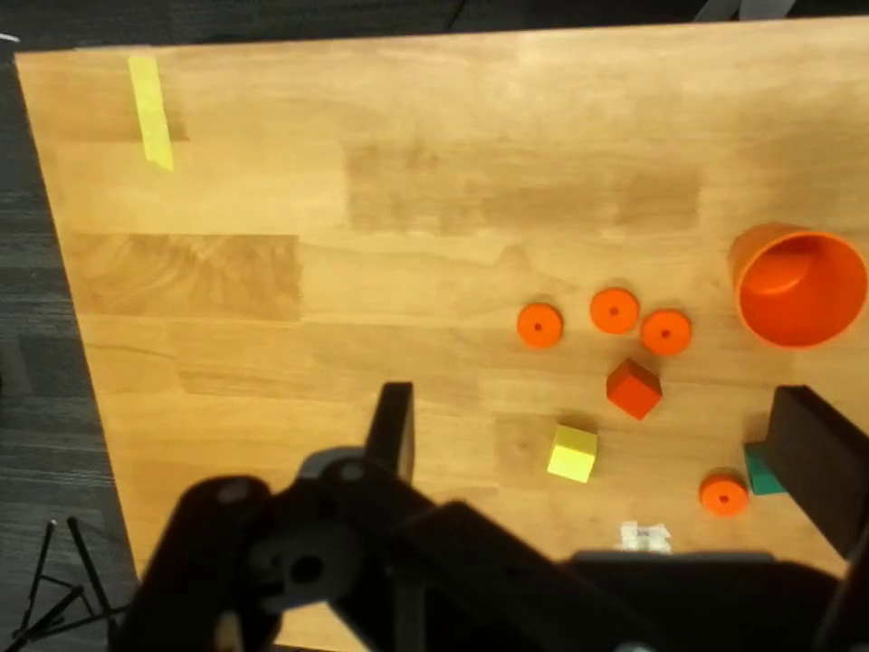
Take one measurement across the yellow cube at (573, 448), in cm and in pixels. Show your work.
Real size ≈ 4.0 cm
Edges: (566, 477), (579, 430)
Size in pixels = √((579 - 566)² + (477 - 430)²) = 49 px
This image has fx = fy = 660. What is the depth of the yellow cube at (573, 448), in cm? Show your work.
Distance from the camera = focal length × real size / size in pixels = 660 × 4.0 / 49 = 53.9 cm
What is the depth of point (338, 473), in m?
0.113
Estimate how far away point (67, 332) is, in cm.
153.8
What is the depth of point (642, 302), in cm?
51.6
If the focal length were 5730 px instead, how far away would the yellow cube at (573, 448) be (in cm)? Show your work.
Distance from the camera = focal length × real size / size in pixels = 5730 × 4.0 / 49 = 467.8 cm
